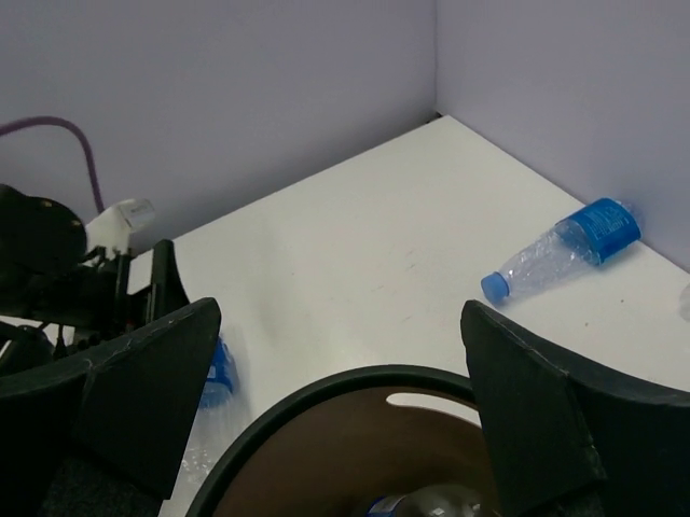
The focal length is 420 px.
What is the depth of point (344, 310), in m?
0.56
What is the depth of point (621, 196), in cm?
54.4
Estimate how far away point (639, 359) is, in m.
0.45
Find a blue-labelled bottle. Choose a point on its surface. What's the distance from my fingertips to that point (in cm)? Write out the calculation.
Where the fingertips would meet: at (337, 309), depth ≈ 14.9 cm
Blue-labelled bottle: at (602, 228), depth ≈ 51.6 cm
Forward = object depth − fingertip depth = 51.6 − 14.9 = 36.7 cm
Right of the fingertips ≈ 31.0 cm
Down from the fingertips ≈ -5.2 cm
Total distance = √(forward² + right² + down²) = √(36.7² + 31.0² + (-5.2)²) = 48.3 cm
